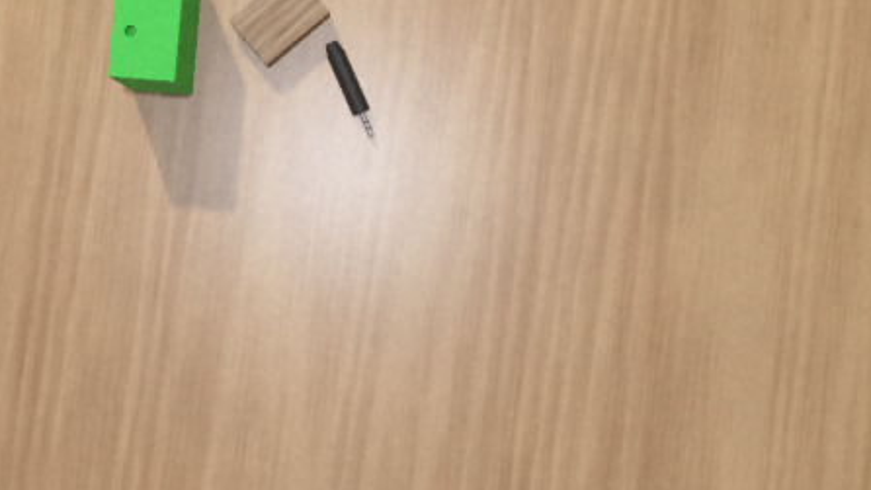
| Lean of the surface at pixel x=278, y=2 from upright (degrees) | 90 |
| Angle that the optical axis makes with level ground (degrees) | 86 |
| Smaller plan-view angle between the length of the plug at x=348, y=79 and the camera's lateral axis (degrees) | 66 |
